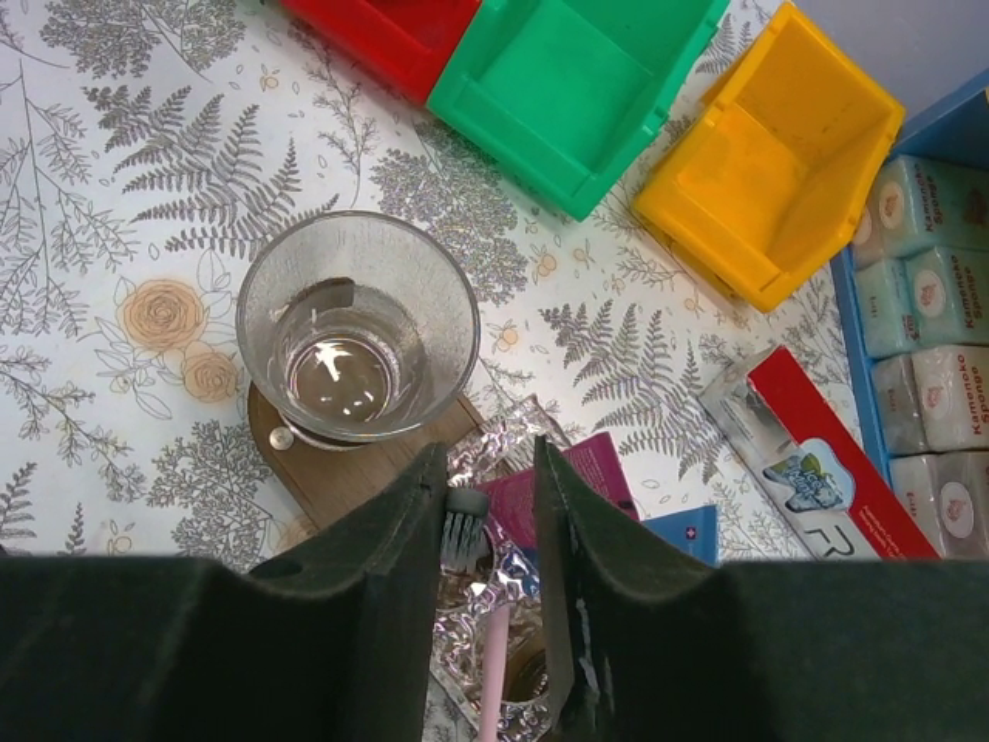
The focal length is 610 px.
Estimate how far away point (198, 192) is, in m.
0.337
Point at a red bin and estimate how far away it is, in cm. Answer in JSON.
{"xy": [404, 39], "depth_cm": 35.0}
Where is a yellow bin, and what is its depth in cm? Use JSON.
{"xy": [757, 197], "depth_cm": 46.7}
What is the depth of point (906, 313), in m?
0.432
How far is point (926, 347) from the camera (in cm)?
42.4
